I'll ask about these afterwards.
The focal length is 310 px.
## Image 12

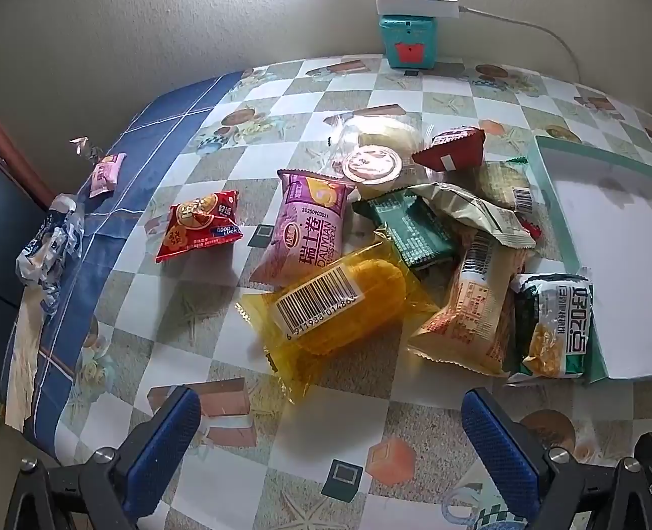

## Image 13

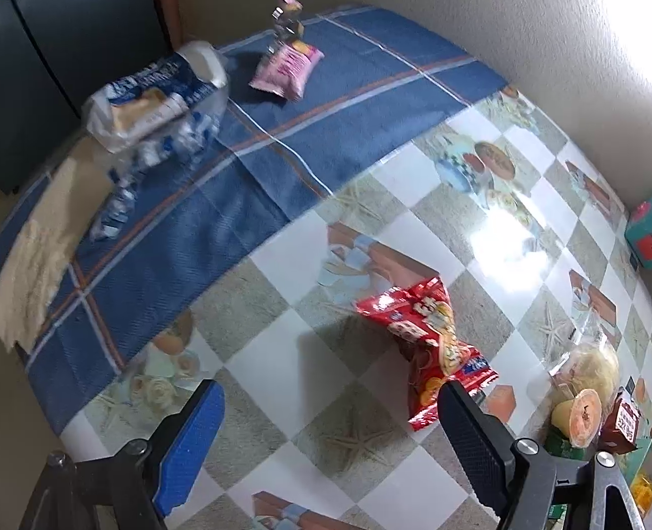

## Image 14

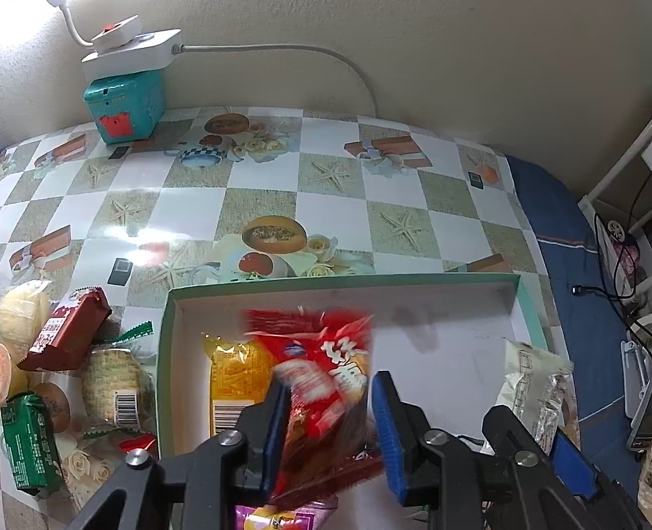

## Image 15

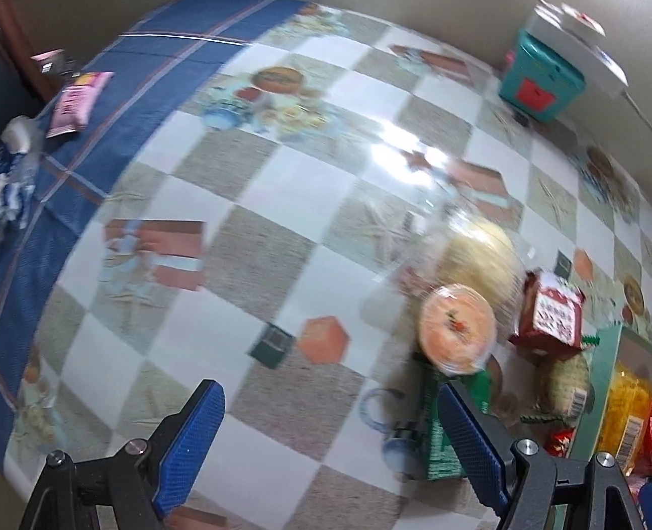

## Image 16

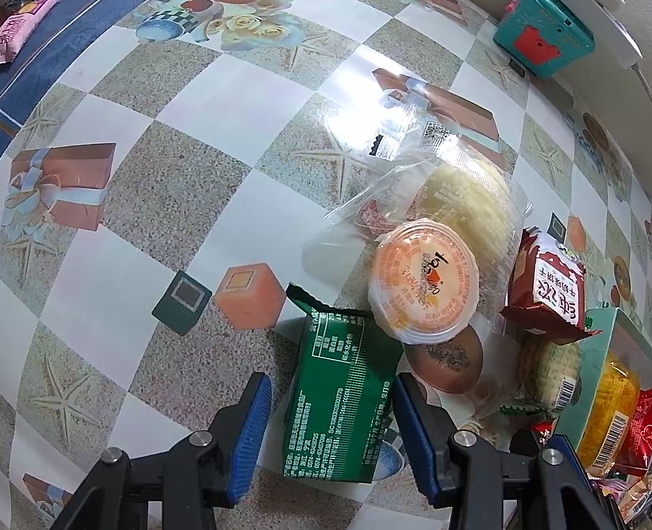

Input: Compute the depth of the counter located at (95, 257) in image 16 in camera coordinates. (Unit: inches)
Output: 4.7
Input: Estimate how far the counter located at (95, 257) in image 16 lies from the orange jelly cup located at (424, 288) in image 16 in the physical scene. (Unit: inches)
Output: 5.9
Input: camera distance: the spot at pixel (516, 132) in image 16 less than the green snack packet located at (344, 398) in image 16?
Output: no
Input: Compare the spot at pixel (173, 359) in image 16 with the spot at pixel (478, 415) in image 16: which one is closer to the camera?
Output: spot at pixel (173, 359) in image 16
